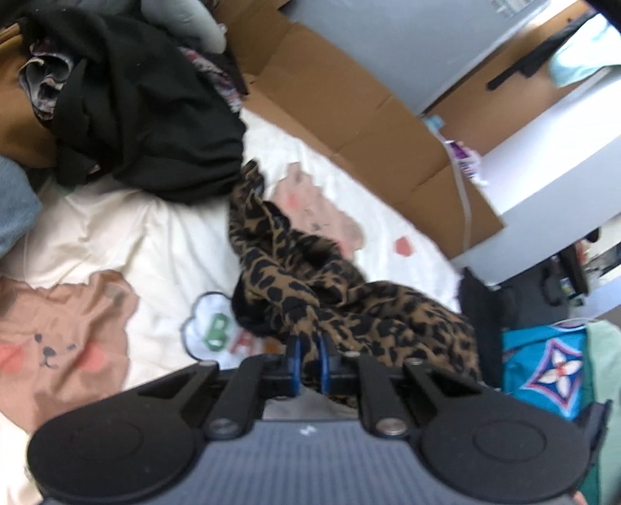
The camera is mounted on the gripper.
how far is it pixel (434, 179) to pixel (382, 131)
In cm, please.
Answer:
16.9cm
If you stretched a string from pixel (257, 35) straight to pixel (521, 340), how long would it be? In cm, please.
Answer:
107.9cm
Say how far pixel (460, 192) is from pixel (264, 390). In cm, please.
Answer:
67.7cm
does the camera sit more than 30cm from pixel (417, 260)
Yes or no?
Answer:
yes
